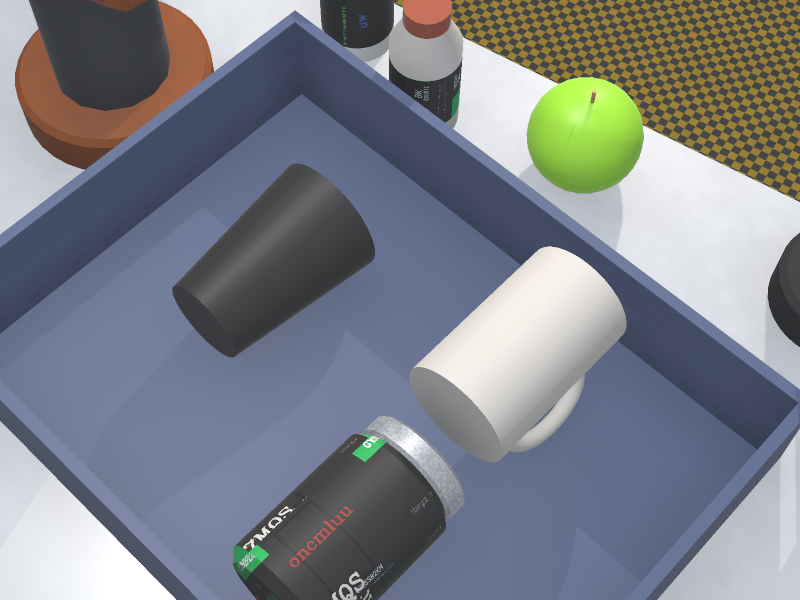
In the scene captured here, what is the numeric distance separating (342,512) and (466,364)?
3.91 inches

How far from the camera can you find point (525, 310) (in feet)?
2.266

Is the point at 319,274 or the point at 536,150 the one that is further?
the point at 536,150

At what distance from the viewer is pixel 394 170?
85.5cm

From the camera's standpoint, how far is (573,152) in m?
0.800

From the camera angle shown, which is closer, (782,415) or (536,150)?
(782,415)

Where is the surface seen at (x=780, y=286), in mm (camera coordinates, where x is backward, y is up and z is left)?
(-782, 8, -229)

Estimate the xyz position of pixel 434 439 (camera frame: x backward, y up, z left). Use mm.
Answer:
(-759, -82, -20)

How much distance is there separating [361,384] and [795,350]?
267 mm

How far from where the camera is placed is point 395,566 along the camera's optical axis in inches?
26.43

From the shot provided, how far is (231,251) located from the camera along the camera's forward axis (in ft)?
2.437

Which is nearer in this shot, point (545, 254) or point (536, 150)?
point (545, 254)

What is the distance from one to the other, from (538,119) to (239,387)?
250mm

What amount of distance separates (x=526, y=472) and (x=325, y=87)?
288mm

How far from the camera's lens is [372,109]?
825 mm

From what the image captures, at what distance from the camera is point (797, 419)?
2.258 ft

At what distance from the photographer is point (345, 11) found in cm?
86.1
